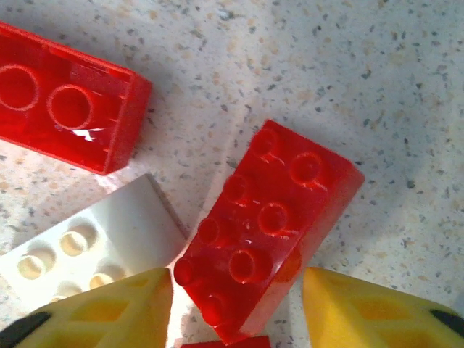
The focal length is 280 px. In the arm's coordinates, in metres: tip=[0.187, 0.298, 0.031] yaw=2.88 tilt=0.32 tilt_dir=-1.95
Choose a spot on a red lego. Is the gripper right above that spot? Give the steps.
Red lego: pixel (272, 217)
Where the gripper would land: (237, 282)
Error right in the image ≈ 0.010 m
Error up in the image ≈ 0.025 m
Image right, in the arm's axes = (cos(yaw), sin(yaw)) = (cos(2.88), sin(2.88)) = (-0.966, 0.259)
Image up, in the arm's axes = (-sin(yaw), cos(yaw)) = (-0.259, -0.966)
Move = error right × image right + error up × image up = 0.010 × (-0.966, 0.259) + 0.025 × (-0.259, -0.966) = (-0.016, -0.022) m
Target = tip + move = (0.187, 0.298) + (-0.016, -0.022) = (0.171, 0.276) m
Length of the move = √((-0.016)² + (-0.022)²) = 0.027 m
Lined up (within 0.02 m)? 0.027 ≥ 0.02, so no
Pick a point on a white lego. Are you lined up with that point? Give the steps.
White lego: pixel (87, 246)
Where the gripper would land: (237, 282)
Error right in the image ≈ -0.046 m
Error up in the image ≈ 0.014 m
Image right, in the arm's axes = (cos(yaw), sin(yaw)) = (cos(2.88), sin(2.88)) = (-0.966, 0.259)
Image up, in the arm's axes = (-sin(yaw), cos(yaw)) = (-0.259, -0.966)
Move = error right × image right + error up × image up = -0.046 × (-0.966, 0.259) + 0.014 × (-0.259, -0.966) = (0.041, -0.025) m
Target = tip + move = (0.187, 0.298) + (0.041, -0.025) = (0.228, 0.273) m
Length of the move = √(0.041² + (-0.025)²) = 0.048 m
Lined up (within 0.02 m)? 0.048 ≥ 0.02, so no
